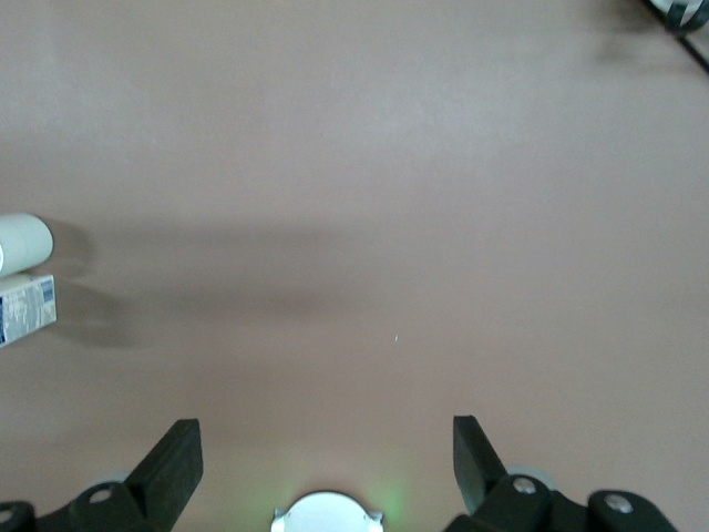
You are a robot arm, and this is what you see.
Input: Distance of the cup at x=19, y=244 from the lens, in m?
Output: 0.55
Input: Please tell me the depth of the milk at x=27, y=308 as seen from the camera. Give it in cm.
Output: 58
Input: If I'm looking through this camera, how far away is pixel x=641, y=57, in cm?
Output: 54
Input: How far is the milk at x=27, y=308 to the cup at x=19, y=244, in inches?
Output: 4
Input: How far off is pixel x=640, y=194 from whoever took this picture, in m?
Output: 0.58
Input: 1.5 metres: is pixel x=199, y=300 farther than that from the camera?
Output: No.
